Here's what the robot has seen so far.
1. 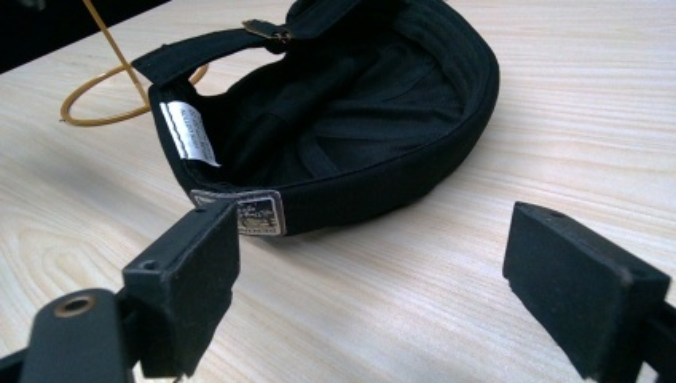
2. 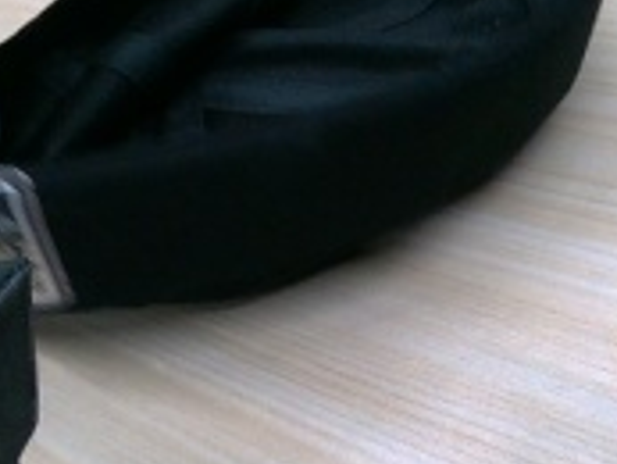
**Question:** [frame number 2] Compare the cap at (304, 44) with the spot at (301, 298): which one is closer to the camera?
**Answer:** The spot at (301, 298)

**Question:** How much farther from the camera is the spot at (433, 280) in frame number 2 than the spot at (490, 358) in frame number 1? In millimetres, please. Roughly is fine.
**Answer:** 59 mm

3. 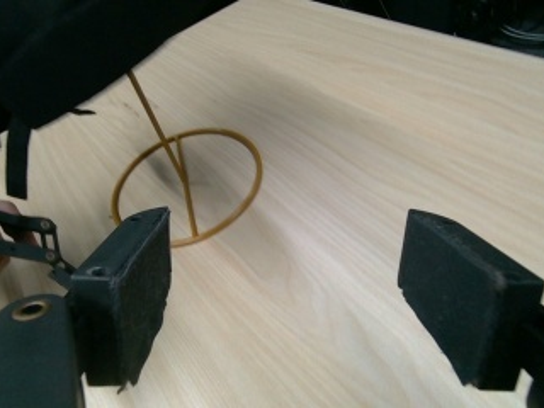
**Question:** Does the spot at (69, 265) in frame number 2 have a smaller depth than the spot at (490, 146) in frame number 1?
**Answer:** Yes

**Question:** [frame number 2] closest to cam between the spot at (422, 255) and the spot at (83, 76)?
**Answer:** The spot at (422, 255)

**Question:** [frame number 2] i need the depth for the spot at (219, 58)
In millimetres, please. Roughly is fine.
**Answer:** About 244 mm

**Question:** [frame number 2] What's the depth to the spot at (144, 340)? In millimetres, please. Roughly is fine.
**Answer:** About 182 mm

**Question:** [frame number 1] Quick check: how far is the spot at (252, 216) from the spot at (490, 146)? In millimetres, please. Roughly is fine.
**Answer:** About 153 mm

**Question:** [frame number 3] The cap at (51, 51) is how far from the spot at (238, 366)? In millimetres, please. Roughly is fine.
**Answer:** About 218 mm

